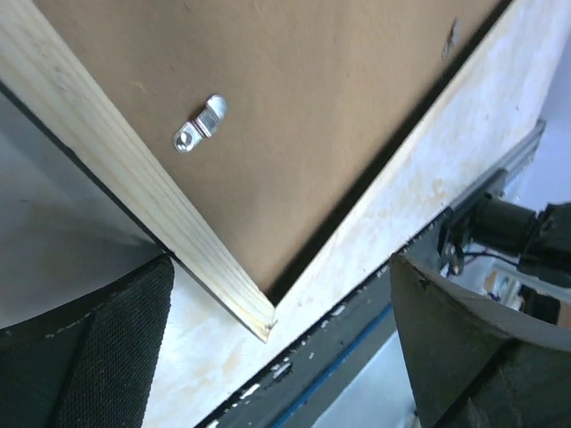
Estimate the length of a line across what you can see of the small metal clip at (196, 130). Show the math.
Real span ≈ 2.6 cm
Edge pixels: (178, 150), (225, 101)
Span in the image = √((225 - 178)² + (150 - 101)²) = 68 px
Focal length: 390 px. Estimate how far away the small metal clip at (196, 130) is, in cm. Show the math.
Depth = focal length × real span / span in the image = 390 × 2.6 / 68 = 14.9 cm
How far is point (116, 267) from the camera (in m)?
0.14
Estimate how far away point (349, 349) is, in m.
0.34
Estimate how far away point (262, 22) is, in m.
0.14
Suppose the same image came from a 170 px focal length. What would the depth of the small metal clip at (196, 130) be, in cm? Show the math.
Depth = focal length × real span / span in the image = 170 × 2.6 / 68 = 6.5 cm
